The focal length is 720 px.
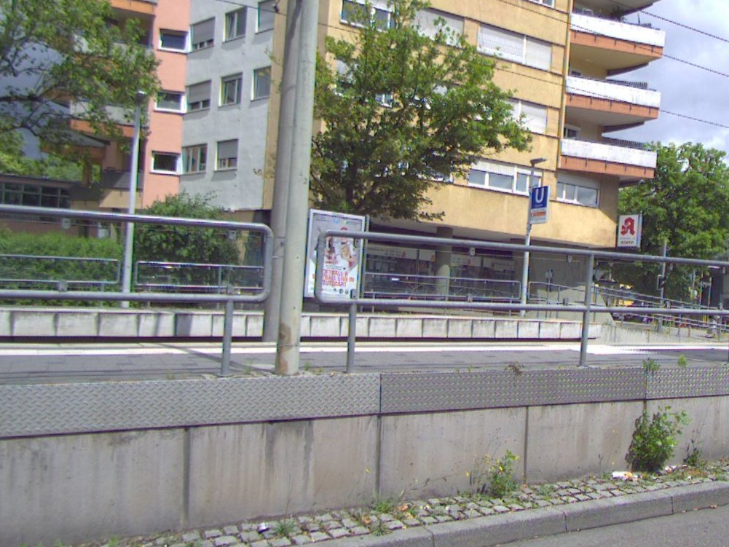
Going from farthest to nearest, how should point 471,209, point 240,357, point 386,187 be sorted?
point 471,209 → point 386,187 → point 240,357

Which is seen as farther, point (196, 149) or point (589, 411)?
point (196, 149)

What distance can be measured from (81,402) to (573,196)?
3115 centimetres

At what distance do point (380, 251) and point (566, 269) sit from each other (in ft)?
29.7

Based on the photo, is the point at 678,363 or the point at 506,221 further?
the point at 506,221

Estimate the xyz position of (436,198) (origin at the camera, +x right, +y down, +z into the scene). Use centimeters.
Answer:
(307, -302, 3014)

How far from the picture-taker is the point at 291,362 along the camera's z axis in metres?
4.65

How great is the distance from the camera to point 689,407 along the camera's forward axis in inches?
232

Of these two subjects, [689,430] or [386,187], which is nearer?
[689,430]

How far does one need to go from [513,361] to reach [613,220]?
29.9m

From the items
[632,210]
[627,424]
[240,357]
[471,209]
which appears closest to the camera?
[240,357]

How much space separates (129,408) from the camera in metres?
4.08

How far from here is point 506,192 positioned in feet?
103

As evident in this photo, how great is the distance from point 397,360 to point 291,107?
1.97 metres

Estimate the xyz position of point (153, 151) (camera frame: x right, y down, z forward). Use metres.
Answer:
(-10.91, -6.14, 39.84)

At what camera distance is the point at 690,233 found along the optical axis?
3775 centimetres

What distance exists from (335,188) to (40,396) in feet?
81.8

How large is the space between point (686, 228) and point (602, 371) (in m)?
37.2

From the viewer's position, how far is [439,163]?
26.2 metres

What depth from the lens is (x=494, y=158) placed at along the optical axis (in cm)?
3124

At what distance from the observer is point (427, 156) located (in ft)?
81.4

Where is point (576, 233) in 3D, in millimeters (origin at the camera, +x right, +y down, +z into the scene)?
(9930, -1836, 32700)

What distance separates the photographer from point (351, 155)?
24038mm
